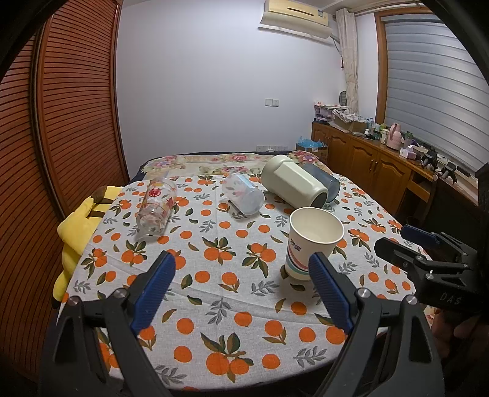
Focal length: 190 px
What width must the gripper clear to close on the frosted plastic cup at <248, 199> (centimeters)? Roughly is fine. Format: JSON
=> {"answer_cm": 5}
How far is the frosted plastic cup at <248, 199> from the yellow plush toy at <85, 225> (centimeters)? Roughly is fine. Format: JSON
=> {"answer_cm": 48}
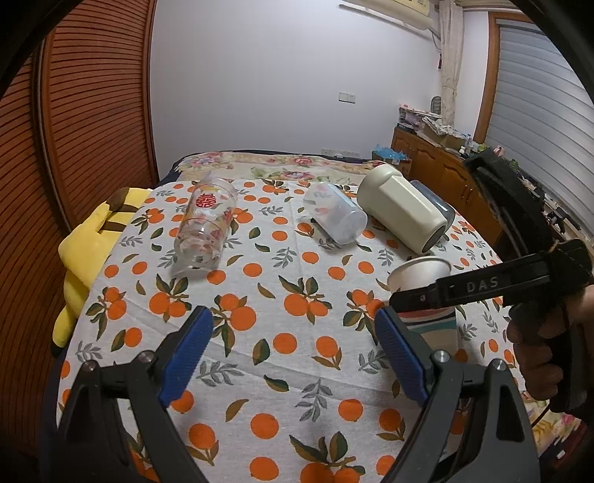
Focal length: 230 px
How far is the yellow plush toy at <104, 227> from the frosted plastic cup at <335, 212> (centimeters)? Roughly is fine. Format: JSON
=> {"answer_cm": 53}
